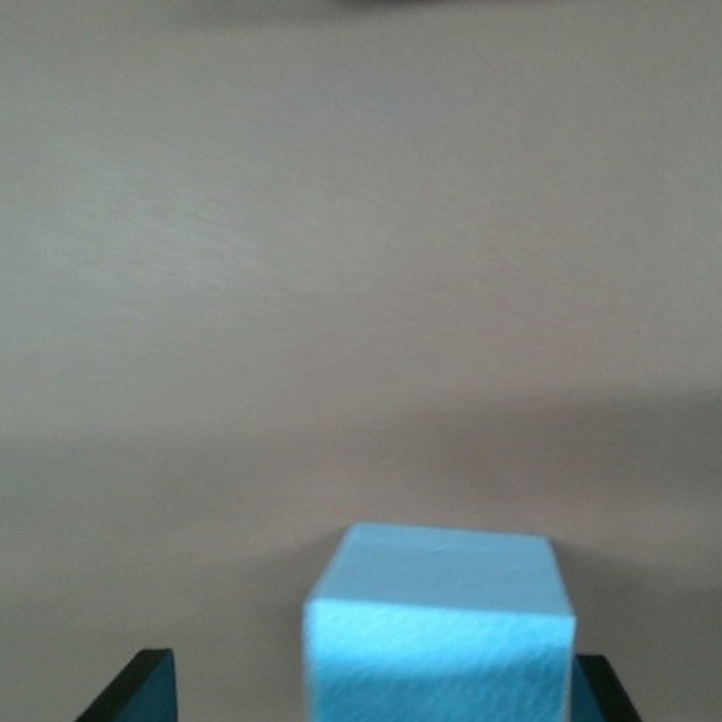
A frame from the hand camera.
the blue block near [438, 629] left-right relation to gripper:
right
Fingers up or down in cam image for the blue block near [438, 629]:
up
